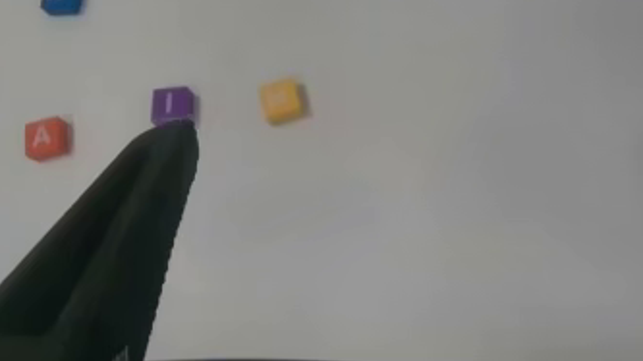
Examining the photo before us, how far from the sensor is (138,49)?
0.566m

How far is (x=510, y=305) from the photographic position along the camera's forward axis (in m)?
0.436

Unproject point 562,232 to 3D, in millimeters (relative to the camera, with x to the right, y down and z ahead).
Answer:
(177, 38, 444)

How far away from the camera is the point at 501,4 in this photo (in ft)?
1.671

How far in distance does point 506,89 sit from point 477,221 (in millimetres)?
110

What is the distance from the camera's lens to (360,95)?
510mm

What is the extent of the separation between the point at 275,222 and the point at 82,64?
23.6 cm

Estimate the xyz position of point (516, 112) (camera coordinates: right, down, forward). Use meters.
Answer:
(0.153, -0.053, 0.478)

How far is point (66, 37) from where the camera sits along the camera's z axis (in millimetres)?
585

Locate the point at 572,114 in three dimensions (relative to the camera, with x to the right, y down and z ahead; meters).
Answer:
(0.194, -0.051, 0.469)

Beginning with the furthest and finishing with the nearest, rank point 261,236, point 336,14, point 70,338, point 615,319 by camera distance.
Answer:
point 336,14, point 261,236, point 615,319, point 70,338

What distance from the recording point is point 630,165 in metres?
0.448

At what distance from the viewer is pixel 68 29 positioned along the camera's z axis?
1.926 ft

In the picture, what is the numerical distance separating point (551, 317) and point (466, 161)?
0.131m

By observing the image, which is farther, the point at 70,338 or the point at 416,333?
the point at 416,333

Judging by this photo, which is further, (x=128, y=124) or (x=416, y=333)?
(x=128, y=124)

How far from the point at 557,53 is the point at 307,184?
225 millimetres

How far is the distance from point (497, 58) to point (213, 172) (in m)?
0.247

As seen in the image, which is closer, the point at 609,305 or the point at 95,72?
the point at 609,305

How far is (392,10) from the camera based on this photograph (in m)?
0.527

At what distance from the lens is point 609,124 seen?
461 mm

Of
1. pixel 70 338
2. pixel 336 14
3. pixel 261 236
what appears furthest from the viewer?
pixel 336 14

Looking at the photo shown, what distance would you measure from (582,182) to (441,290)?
0.435 feet
